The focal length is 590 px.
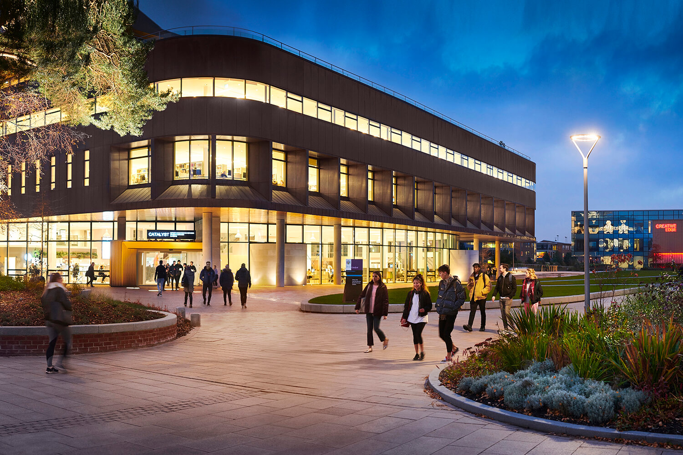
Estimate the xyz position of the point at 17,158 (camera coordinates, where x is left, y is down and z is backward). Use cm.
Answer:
(1268, -272, -2316)

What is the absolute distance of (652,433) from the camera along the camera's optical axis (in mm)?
6004

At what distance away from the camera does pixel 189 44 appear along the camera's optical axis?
34.1 m

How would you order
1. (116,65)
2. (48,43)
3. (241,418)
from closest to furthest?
(241,418) → (48,43) → (116,65)

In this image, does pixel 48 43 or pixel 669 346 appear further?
pixel 48 43

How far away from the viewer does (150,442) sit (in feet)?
19.7

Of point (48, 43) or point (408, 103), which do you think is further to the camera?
point (408, 103)

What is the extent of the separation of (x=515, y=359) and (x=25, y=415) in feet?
21.2

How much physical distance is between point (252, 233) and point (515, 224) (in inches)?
1573

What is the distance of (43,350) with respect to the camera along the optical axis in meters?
12.0

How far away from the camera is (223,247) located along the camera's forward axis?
38.3m

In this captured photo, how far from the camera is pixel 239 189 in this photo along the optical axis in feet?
112

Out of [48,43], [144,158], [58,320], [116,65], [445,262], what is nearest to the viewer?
[58,320]

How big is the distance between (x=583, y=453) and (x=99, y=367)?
828cm

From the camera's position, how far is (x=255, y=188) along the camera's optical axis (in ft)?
115

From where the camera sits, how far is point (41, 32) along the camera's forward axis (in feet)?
45.6

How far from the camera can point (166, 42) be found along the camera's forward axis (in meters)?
34.2

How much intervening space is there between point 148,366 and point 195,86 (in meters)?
26.1

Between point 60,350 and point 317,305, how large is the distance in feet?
38.3

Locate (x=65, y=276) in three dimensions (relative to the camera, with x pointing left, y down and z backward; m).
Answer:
(19.31, 3.46, -41.44)

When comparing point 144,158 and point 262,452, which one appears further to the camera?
point 144,158

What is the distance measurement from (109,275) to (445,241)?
3110cm

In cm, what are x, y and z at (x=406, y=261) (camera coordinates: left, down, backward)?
(-551, 286, -4994)
